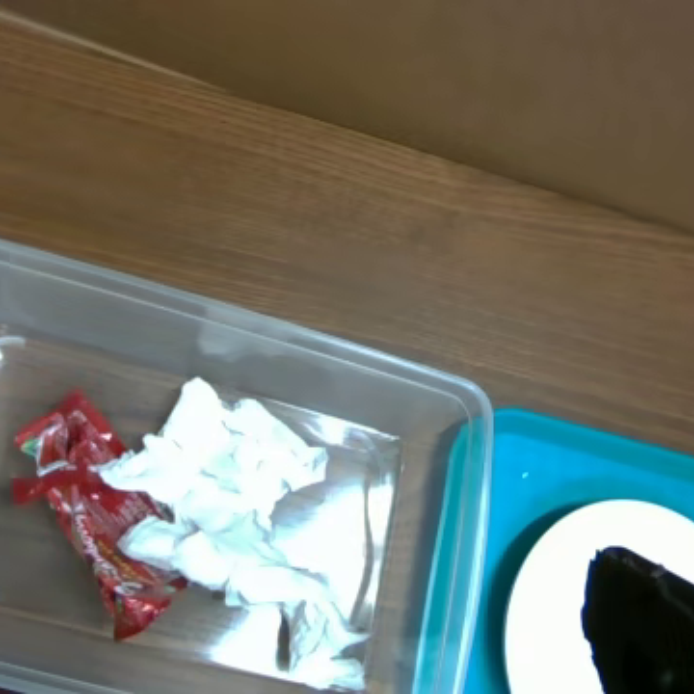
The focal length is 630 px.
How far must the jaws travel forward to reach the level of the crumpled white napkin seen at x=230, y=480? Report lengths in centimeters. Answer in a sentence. Ignoring sideways offset, the crumpled white napkin seen at x=230, y=480 is ahead of the fingertips along the tool axis by 23.1 centimeters.
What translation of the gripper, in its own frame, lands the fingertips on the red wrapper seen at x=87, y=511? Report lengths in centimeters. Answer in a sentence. The TCP reaches the red wrapper seen at x=87, y=511 after a tool-frame translation of 10.7 centimeters to the left, 15.3 centimeters down and 19.0 centimeters forward.
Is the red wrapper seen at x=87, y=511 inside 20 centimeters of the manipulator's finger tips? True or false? False.
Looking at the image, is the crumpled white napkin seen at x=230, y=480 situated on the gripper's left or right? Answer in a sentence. To line up with the crumpled white napkin seen at x=230, y=480, the gripper must shift left.
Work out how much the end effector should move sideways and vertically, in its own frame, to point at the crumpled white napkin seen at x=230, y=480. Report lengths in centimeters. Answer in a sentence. The alignment correction needed for the crumpled white napkin seen at x=230, y=480 in the end effector's frame is 3.5 centimeters to the left and 16.3 centimeters down.
